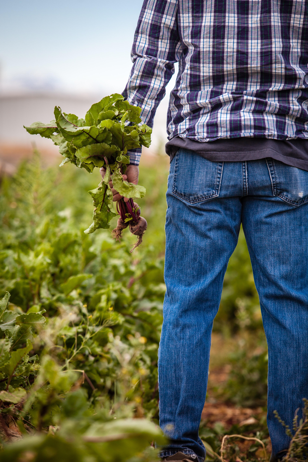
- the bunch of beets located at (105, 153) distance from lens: 172.2 cm
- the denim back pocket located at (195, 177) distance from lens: 167.6 cm
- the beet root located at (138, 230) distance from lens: 186.7 cm
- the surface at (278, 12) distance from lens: 165.5 cm
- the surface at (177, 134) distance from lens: 172.9 cm
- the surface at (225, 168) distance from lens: 166.1 cm
